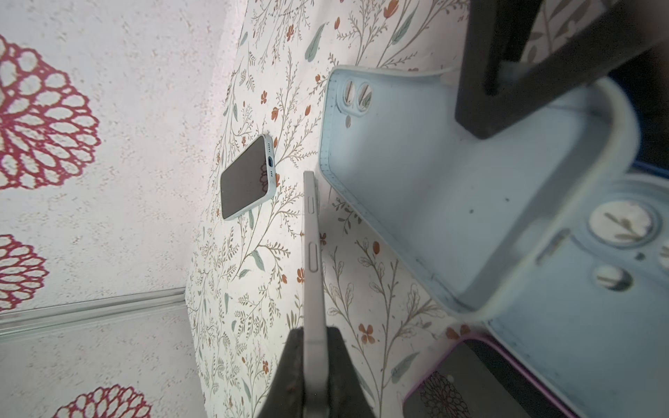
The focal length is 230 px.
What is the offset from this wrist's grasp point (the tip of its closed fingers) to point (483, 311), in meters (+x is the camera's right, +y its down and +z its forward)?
(0.076, -0.008, 0.009)

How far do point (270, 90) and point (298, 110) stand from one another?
7.3 cm

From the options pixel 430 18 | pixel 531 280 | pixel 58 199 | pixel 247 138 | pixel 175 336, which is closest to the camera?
pixel 531 280

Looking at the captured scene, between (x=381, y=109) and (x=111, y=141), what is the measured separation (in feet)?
1.507

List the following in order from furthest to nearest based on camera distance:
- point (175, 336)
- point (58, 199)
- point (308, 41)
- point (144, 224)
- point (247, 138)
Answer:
point (175, 336) → point (144, 224) → point (58, 199) → point (247, 138) → point (308, 41)

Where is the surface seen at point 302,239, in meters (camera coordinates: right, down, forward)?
(-0.012, 0.030, 0.228)

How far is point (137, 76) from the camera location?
373 mm

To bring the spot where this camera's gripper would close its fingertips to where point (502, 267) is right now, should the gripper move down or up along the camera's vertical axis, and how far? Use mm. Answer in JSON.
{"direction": "up", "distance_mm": 26}

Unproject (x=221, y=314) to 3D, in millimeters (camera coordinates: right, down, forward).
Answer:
(-154, 166, 389)

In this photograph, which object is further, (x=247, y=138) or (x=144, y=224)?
(x=144, y=224)

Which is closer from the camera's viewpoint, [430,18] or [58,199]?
[430,18]

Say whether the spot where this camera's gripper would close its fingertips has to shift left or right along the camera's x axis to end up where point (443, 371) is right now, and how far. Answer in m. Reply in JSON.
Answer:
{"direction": "right", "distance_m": 0.065}

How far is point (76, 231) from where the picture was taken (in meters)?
0.443

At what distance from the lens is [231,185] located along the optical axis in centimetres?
34.3

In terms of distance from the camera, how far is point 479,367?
0.105m

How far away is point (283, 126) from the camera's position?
0.262 metres

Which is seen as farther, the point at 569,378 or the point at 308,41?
the point at 308,41

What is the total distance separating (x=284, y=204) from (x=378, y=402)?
0.177 meters

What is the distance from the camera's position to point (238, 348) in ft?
1.080

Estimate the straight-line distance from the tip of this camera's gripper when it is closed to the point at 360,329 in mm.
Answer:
89

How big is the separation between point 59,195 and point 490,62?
59.4 cm

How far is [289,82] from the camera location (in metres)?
0.255

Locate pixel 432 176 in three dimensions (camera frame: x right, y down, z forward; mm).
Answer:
(67, -17, 133)

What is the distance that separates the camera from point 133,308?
56.8cm

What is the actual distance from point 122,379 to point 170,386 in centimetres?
9.1

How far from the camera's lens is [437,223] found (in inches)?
5.11

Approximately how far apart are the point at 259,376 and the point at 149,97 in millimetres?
436
